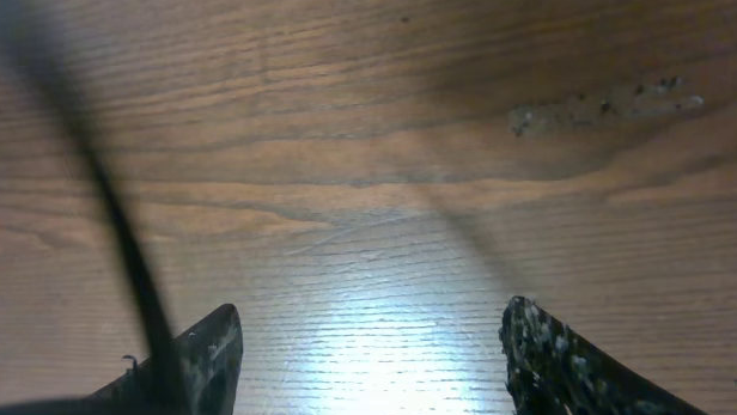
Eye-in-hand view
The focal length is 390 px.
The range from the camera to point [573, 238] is 189 millimetres.
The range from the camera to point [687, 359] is 182 millimetres.
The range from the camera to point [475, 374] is 204 millimetres.
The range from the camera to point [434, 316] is 207 millimetres.
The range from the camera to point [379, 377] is 216 millimetres.
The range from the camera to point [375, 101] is 205 millimetres.
